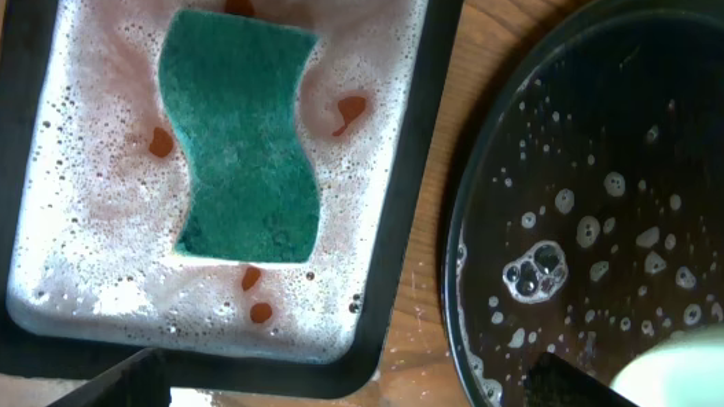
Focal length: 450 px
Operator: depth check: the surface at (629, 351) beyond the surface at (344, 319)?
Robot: Yes.
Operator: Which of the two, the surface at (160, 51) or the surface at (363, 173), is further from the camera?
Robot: The surface at (363, 173).
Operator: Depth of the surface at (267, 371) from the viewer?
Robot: 233 mm.
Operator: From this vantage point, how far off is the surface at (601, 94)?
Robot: 293 mm.
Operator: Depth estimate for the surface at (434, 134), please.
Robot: 270 mm.
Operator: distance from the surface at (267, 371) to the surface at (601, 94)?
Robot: 267 mm.
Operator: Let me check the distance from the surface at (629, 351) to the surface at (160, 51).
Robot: 362 mm.
